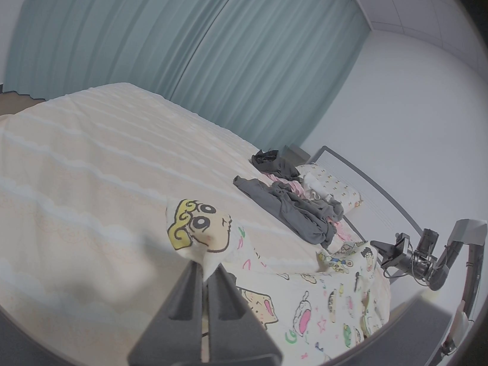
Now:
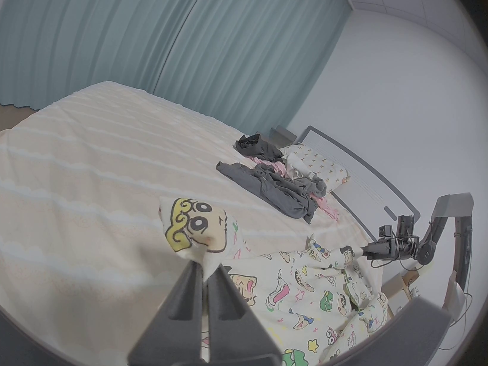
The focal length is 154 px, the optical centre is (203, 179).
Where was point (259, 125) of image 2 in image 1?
[273, 141]
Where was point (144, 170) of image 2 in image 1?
[154, 177]
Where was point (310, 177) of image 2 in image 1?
[327, 200]
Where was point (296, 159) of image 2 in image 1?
[313, 179]
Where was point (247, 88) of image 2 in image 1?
[264, 103]
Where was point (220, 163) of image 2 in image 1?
[237, 178]
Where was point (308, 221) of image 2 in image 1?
[325, 247]
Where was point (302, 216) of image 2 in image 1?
[320, 242]
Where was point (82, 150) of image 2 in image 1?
[86, 146]
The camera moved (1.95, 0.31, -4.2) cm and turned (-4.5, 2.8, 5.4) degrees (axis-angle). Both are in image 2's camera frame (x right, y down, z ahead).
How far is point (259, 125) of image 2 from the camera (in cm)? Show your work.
In image 1: (273, 141)
Lens distortion: small
Corrected for the turn = (273, 141) rotated by (4.5, -2.8, -5.4) degrees = (261, 123)
Parallax in x = 261 - 259 = 2 px, too small to triangulate
Depth by eye ~ 173.2 cm
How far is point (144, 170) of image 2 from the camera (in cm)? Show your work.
In image 1: (154, 177)
Lens distortion: small
Corrected for the turn = (154, 177) rotated by (4.5, -2.8, -5.4) degrees = (145, 170)
Parallax in x = 145 - 144 = 1 px, too small to triangulate
Depth by eye ~ 27.7 cm
